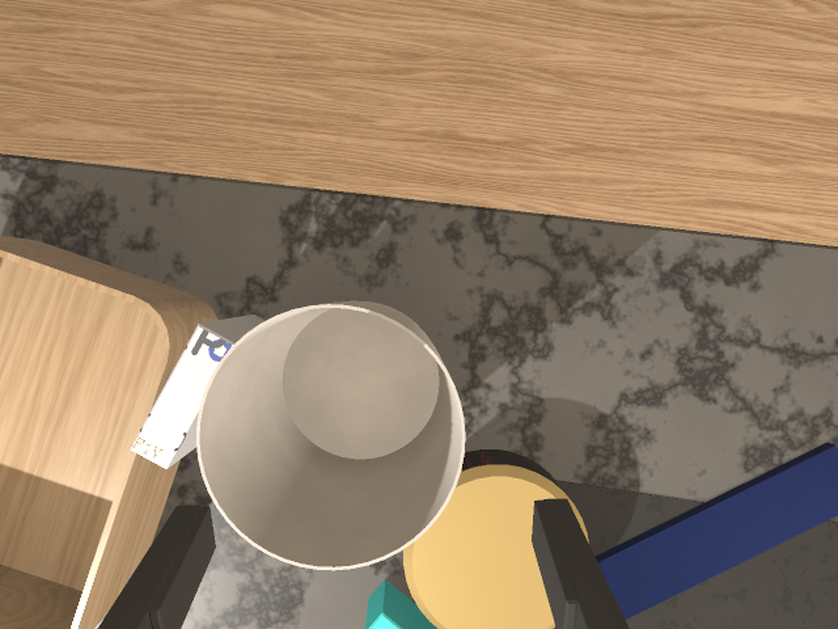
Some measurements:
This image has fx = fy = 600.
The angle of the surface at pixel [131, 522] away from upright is 0°.
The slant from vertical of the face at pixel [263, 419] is 1°.
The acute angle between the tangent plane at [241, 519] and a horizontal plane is 90°.
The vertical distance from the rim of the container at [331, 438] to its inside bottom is 4 inches.
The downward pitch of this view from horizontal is 87°.
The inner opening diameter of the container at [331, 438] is 3 inches.
